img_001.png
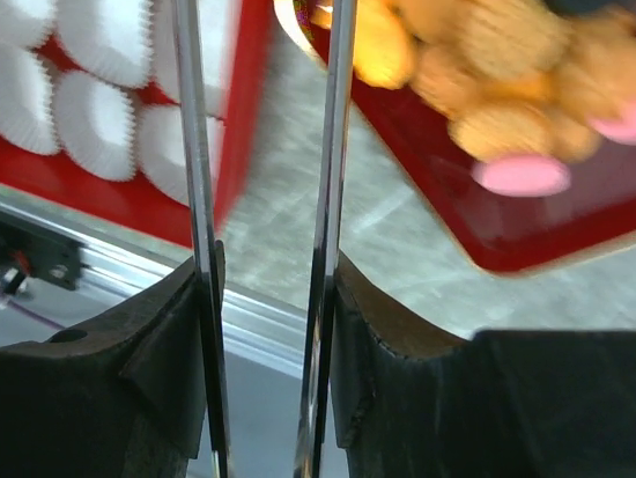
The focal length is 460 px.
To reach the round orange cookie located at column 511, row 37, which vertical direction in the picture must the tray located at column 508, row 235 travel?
up
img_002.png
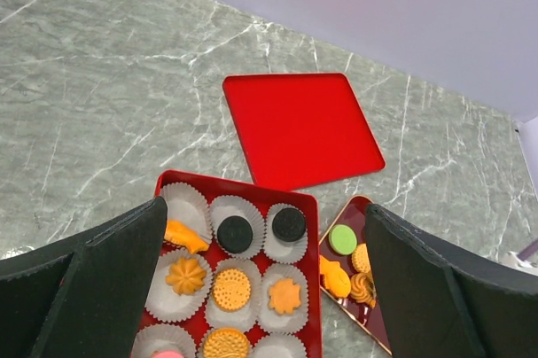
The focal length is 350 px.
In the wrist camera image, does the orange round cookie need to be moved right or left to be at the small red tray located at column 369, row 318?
right
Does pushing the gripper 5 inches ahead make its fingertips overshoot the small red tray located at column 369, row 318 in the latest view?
yep
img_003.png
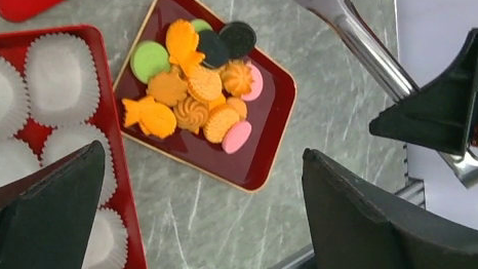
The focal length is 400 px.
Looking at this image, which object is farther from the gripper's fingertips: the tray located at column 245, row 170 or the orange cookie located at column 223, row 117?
the tray
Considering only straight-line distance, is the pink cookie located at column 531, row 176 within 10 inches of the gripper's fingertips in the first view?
yep
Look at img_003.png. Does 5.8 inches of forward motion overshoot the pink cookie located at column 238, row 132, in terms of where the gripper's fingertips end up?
nope
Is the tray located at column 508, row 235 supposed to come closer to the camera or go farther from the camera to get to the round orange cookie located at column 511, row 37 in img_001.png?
closer
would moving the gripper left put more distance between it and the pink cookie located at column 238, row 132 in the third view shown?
yep
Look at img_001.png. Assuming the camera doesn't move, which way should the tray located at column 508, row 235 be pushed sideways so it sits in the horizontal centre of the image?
left
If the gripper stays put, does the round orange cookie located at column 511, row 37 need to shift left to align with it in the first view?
yep
